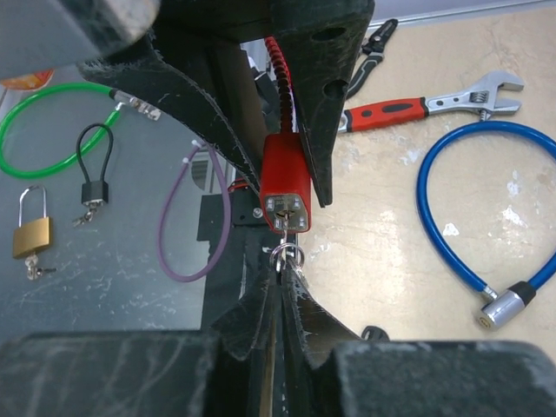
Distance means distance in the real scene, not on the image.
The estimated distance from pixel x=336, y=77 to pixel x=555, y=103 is 498 mm.
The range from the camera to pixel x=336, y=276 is 437 mm.
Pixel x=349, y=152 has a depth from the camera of 503 mm.
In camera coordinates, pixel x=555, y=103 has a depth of 469 mm.
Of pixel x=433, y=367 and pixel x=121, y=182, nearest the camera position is pixel x=433, y=367.
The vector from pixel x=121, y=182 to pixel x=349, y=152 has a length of 330 mm.
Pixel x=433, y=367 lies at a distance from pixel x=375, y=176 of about 466 mm.
